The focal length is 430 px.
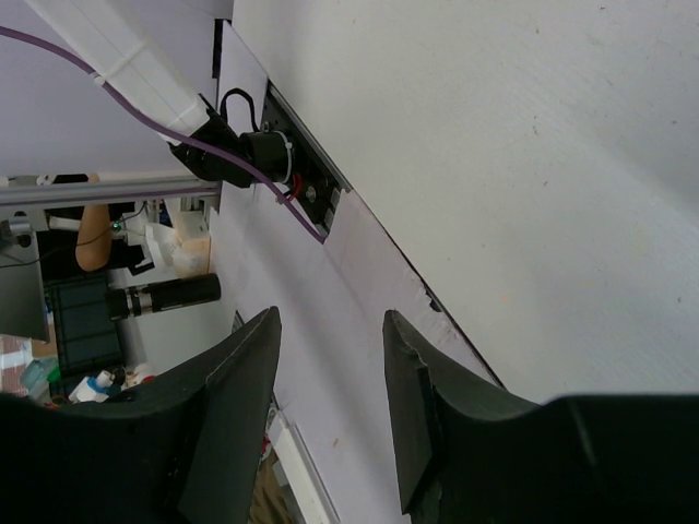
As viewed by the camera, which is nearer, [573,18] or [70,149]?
[573,18]

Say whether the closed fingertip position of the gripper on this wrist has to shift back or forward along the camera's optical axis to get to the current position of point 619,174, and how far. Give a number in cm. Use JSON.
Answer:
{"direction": "forward", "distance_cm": 7.7}

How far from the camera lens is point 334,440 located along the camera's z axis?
60.1 centimetres

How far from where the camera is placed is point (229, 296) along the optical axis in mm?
944

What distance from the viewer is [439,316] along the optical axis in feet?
1.19

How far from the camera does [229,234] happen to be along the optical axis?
0.86m

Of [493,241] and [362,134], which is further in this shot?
[362,134]

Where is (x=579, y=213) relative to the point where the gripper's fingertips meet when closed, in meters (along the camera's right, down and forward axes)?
(0.140, -0.049, 0.099)

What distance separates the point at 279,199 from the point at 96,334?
236.9 cm

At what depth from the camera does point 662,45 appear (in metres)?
0.20

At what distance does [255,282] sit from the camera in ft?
2.57

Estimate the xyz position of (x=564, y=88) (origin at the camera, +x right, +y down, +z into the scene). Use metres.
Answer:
(0.123, -0.103, 0.244)

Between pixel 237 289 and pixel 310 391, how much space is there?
328mm

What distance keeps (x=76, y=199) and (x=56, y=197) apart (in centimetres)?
3.0

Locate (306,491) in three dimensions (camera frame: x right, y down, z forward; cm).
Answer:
(-6.7, 34.7, 66.0)

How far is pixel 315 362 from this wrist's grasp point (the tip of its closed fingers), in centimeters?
48.5

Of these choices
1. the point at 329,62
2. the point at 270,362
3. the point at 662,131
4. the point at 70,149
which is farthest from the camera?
the point at 70,149

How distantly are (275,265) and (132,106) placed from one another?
330 millimetres

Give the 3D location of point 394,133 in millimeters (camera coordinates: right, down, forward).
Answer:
(40, -119, 377)

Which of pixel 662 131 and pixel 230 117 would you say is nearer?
pixel 662 131

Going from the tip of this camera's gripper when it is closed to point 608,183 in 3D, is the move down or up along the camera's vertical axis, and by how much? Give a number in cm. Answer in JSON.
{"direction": "up", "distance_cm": 6.3}

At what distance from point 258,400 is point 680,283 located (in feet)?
0.70

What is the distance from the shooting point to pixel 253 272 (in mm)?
782

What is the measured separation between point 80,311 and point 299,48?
2.59 meters

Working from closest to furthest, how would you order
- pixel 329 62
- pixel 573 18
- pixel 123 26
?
1. pixel 573 18
2. pixel 123 26
3. pixel 329 62

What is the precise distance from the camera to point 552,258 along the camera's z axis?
268 mm

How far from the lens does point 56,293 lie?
2.55 metres
